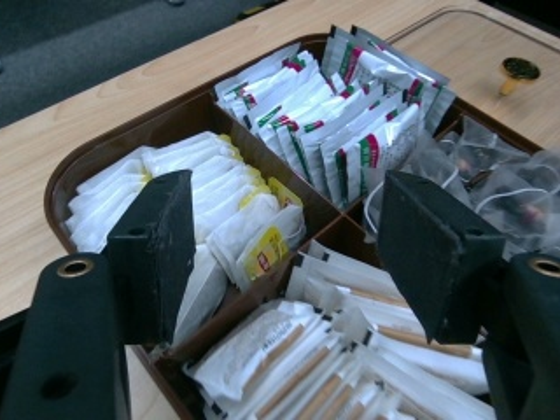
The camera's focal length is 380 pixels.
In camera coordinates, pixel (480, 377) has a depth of 17.3 centimeters.
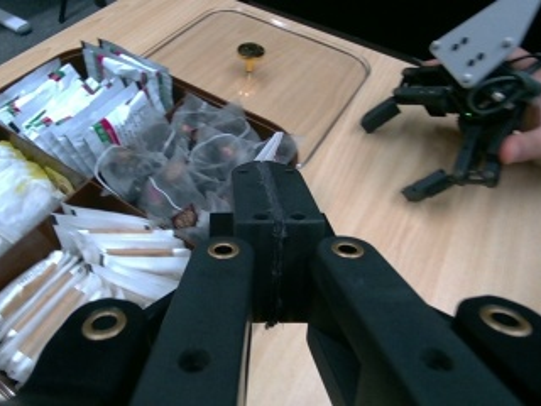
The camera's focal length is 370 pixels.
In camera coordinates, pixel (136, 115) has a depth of 29.6 centimeters.
